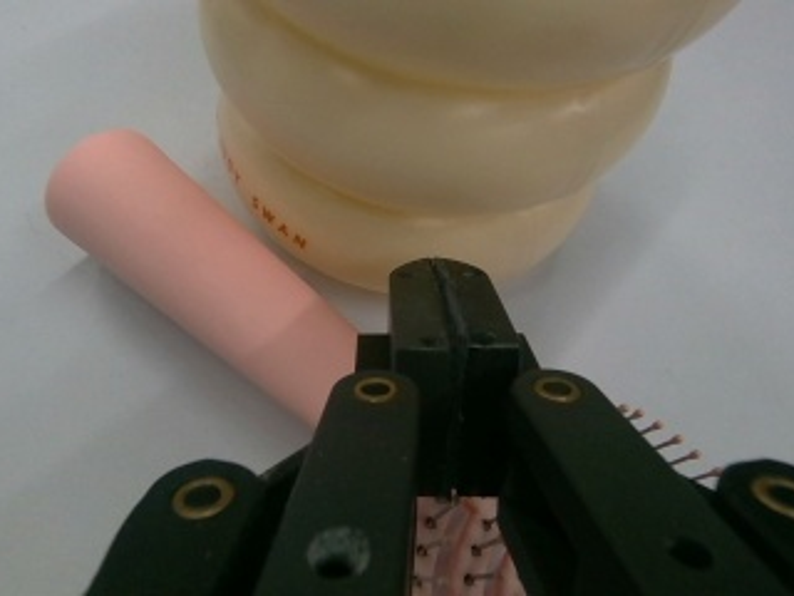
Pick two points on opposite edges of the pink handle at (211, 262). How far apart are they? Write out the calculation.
Actual span ≈ 2.6 cm
Endpoints: (169, 316), (240, 227)
Apparent span = √((240 − 169)² + (316 − 227)²) = 114 px
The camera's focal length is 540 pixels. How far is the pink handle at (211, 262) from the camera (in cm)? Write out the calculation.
Depth = focal length × actual span / apparent span = 540 × 2.6 / 114 = 12.3 cm
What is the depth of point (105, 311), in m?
0.13
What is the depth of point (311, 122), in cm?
9.8
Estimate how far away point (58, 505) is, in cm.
11.1
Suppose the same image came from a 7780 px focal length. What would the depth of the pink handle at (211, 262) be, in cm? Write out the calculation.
Depth = focal length × actual span / apparent span = 7780 × 2.6 / 114 = 177.4 cm
